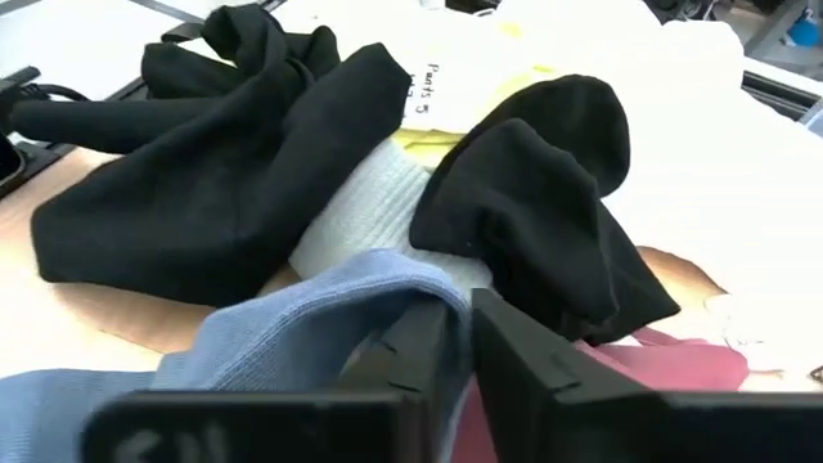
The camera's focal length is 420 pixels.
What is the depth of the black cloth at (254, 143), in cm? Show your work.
True size ≈ 17.6 cm
Edge pixels: (36, 250), (402, 71)
Size in pixels = √((402 − 36)² + (250 − 71)²) = 407 px
Distance from the camera = focal length × true size ÷ size in pixels = 420 × 17.6 ÷ 407 = 18.2 cm
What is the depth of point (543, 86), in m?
0.23
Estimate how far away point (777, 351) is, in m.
0.26
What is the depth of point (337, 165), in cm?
17.9
